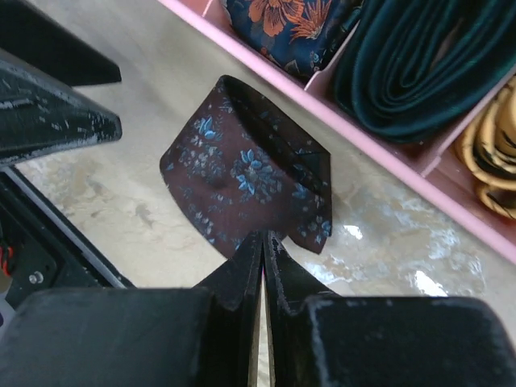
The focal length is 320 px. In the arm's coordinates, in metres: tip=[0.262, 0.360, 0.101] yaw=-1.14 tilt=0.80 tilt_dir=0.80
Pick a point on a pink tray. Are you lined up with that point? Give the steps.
Pink tray: pixel (427, 167)
Going straight down, the gripper lands at: (281, 223)
Gap right in the image ~ 0.068 m
Gap up in the image ~ 0.034 m
Image right, in the arm's axes = (cos(yaw), sin(yaw)) = (cos(-1.14), sin(-1.14)) = (0.418, -0.909)
Image up, in the arm's axes = (-sin(yaw), cos(yaw)) = (0.909, 0.418)
Move = gap right * image right + gap up * image up = 0.068 * (0.418, -0.909) + 0.034 * (0.909, 0.418) = (0.059, -0.048) m
New position = tip + move = (0.262, 0.360) + (0.059, -0.048) = (0.321, 0.312) m
Length of the move = sqrt(0.059**2 + (-0.048)**2) = 0.076 m
Lined up (within 0.02 m)? 0.076 >= 0.02, so no
